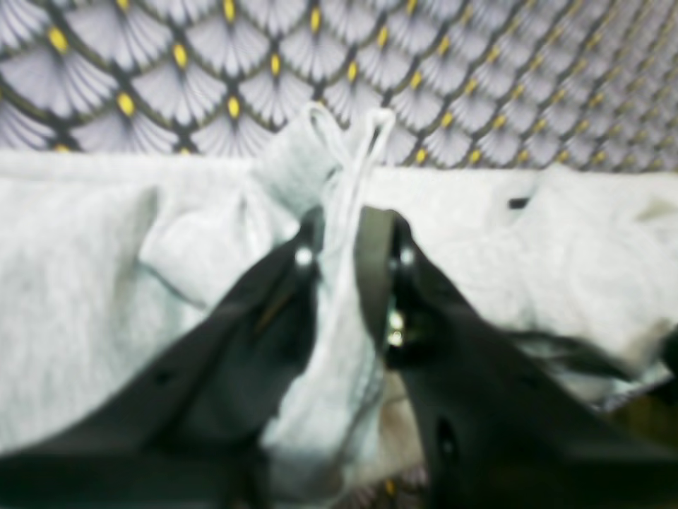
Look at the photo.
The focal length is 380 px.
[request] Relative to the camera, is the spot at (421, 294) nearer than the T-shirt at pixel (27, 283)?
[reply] yes
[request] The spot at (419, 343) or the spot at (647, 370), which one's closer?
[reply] the spot at (419, 343)
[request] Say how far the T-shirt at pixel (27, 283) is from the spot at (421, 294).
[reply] approx. 11.3 cm
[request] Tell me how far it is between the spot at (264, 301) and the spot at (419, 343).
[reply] approx. 3.5 cm
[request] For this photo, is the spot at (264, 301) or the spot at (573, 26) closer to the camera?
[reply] the spot at (264, 301)
